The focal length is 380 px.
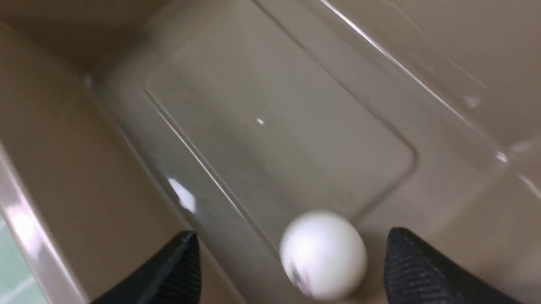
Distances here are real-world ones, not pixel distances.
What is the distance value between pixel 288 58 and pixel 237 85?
3.7cm

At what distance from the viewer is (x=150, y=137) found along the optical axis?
251mm

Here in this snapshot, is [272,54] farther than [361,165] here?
Yes

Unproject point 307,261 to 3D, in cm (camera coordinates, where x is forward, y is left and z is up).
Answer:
(17.4, -1.3, -4.7)

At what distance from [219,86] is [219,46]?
3.0 cm

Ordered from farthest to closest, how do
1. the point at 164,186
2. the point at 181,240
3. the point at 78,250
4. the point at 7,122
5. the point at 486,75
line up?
1. the point at 164,186
2. the point at 486,75
3. the point at 7,122
4. the point at 78,250
5. the point at 181,240

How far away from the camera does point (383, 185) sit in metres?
0.211

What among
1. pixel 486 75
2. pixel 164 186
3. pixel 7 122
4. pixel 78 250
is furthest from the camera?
pixel 164 186

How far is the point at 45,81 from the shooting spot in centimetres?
22.8

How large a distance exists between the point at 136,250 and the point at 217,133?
0.092 metres

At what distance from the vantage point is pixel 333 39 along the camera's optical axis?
242mm

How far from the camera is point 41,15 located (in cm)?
23.3

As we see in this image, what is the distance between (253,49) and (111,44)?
102 mm

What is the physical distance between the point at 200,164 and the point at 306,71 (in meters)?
0.088

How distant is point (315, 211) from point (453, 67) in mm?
109

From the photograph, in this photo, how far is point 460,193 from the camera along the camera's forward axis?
0.202 meters

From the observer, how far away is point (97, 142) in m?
0.222

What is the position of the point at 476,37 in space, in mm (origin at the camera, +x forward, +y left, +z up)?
(185, -95, 58)

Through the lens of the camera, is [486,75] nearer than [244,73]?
Yes

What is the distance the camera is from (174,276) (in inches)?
3.69

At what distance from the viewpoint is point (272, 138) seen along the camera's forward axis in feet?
0.763

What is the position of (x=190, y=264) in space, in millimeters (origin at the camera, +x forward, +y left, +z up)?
(107, 24, -29)

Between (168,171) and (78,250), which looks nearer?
(78,250)
